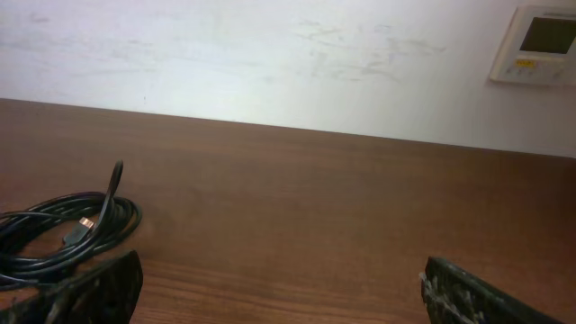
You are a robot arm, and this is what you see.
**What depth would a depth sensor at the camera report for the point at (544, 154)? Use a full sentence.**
From the lens, the point at (544, 154) is about 62.8 centimetres away.

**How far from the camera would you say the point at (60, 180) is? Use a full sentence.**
The z-distance from the camera to the point at (60, 180) is 40.9 centimetres.

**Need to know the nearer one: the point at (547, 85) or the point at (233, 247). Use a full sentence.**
Looking at the point at (547, 85) and the point at (233, 247), what sits nearer the lens is the point at (233, 247).

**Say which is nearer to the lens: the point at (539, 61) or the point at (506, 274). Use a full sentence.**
Looking at the point at (539, 61) and the point at (506, 274), what sits nearer the lens is the point at (506, 274).

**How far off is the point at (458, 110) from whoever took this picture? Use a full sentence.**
The point at (458, 110) is at a depth of 59.7 centimetres.

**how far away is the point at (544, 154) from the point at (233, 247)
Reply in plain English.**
Straight-line distance, the point at (233, 247) to the point at (544, 154): 69.9 centimetres.

